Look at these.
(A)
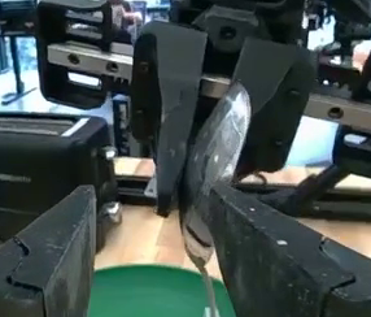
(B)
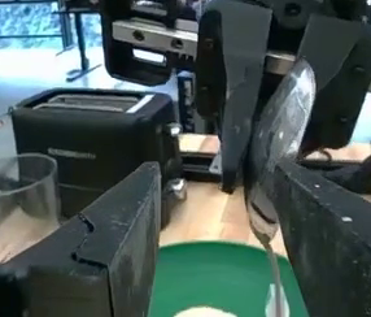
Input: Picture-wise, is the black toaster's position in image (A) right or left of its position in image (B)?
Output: Left.
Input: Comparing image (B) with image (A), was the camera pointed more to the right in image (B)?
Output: No.
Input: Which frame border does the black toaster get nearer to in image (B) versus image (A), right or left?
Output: Right.
